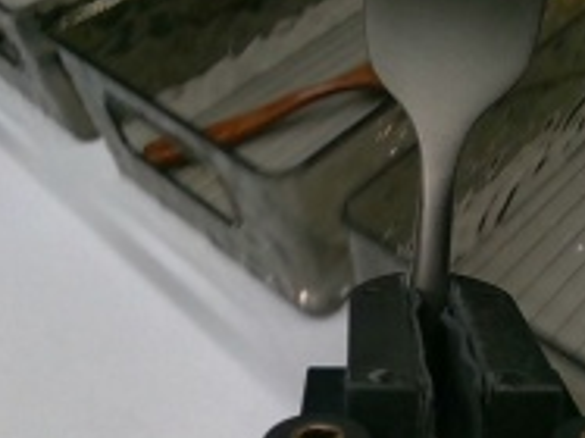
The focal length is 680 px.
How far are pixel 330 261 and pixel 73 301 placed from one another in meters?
0.116

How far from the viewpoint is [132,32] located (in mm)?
356

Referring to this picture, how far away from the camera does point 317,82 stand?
1.221 feet

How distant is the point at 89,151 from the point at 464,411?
12.46 inches

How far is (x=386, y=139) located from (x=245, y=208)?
5.7 cm

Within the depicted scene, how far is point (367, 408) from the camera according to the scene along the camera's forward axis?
0.074m

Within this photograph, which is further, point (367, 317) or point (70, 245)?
point (70, 245)

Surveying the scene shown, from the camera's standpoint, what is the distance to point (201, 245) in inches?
11.90

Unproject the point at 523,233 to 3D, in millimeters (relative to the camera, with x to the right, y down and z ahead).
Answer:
(95, 6, 272)

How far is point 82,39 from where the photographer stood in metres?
0.339

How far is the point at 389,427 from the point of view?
7.3 cm

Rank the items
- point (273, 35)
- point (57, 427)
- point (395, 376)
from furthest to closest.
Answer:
point (273, 35), point (57, 427), point (395, 376)

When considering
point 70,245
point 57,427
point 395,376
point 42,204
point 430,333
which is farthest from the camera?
point 42,204

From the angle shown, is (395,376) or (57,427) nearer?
(395,376)

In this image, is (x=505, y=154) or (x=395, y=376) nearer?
(x=395, y=376)

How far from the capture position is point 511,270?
0.260 metres

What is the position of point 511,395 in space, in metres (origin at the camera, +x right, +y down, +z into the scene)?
(0.024, 0.019, 0.070)

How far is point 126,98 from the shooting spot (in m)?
0.270

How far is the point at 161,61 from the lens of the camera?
371mm

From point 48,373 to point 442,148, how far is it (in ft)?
0.727

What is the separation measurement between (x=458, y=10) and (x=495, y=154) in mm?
183

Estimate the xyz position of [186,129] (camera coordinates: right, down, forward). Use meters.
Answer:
(-0.035, -0.030, 0.237)

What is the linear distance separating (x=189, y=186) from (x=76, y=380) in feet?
0.317
